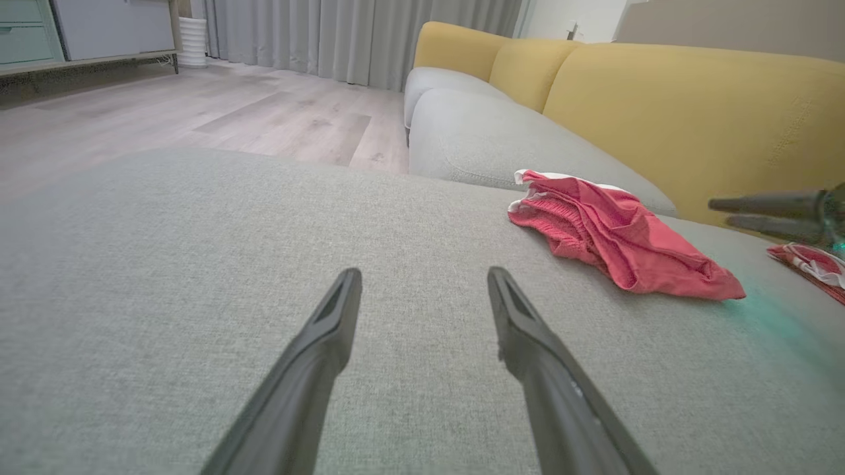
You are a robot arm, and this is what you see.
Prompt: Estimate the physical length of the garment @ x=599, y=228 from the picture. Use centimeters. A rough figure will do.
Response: 20

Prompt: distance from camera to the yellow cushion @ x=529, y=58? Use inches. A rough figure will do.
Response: 71

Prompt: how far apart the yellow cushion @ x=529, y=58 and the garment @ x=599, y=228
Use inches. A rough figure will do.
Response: 77

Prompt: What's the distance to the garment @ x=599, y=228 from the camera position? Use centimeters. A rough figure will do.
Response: 27

